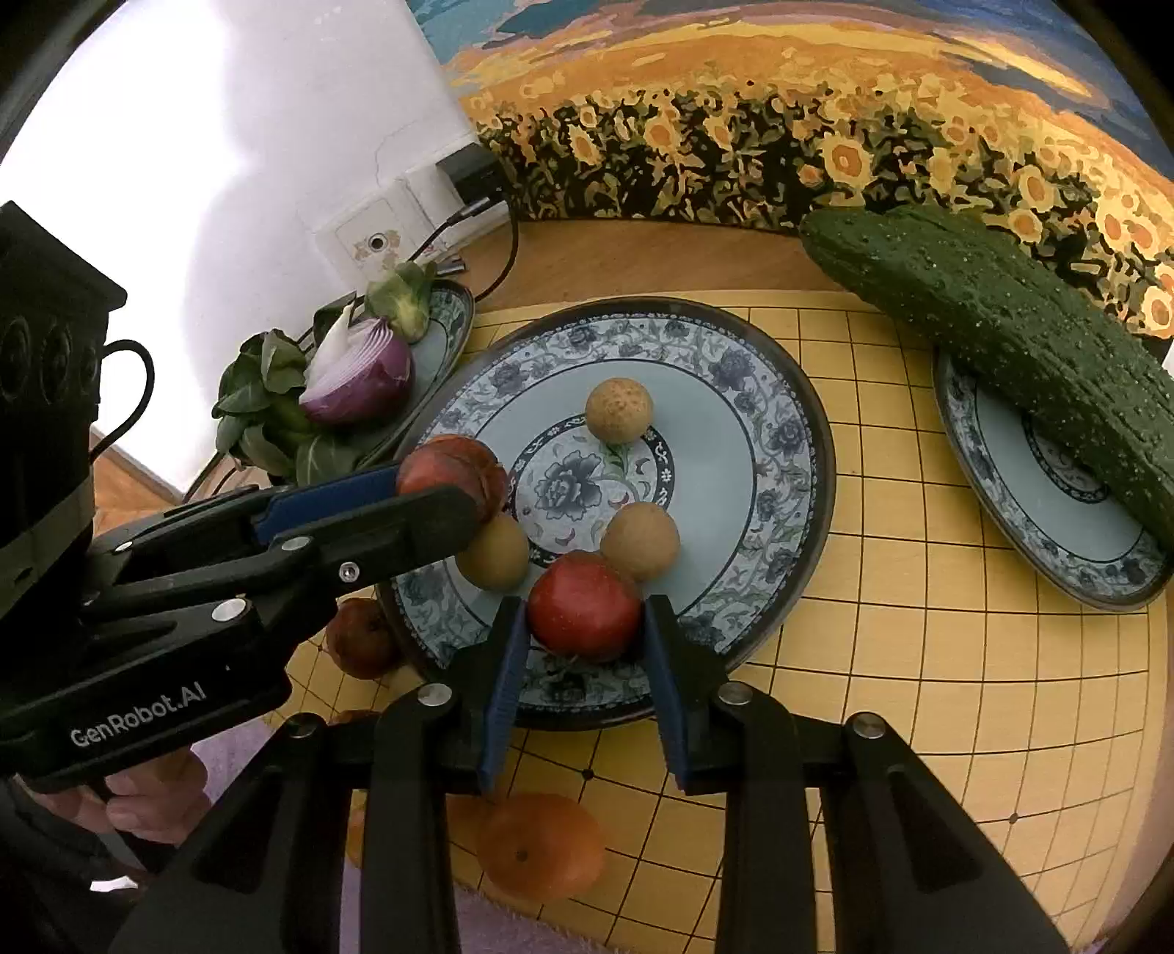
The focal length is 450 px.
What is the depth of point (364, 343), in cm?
20.5
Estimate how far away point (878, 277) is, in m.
0.124
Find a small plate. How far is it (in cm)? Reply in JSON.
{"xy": [735, 452], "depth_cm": 15.2}
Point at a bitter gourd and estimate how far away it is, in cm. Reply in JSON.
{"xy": [935, 269], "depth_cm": 10.6}
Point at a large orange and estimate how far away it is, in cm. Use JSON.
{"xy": [540, 846], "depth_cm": 8.7}
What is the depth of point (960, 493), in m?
0.118
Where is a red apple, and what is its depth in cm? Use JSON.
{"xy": [585, 604], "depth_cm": 10.8}
